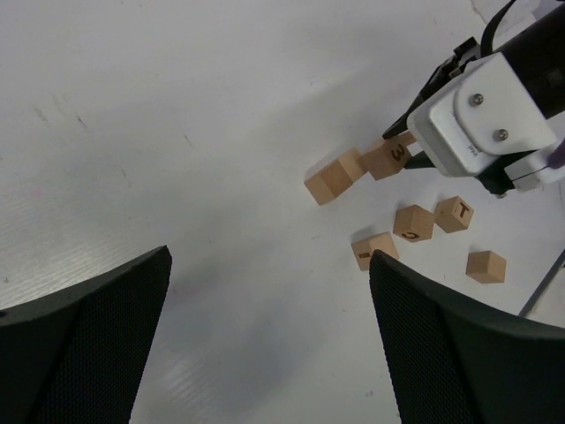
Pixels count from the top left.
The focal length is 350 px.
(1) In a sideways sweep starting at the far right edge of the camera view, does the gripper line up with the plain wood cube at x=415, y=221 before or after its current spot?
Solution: before
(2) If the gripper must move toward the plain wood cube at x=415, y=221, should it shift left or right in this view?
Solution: right
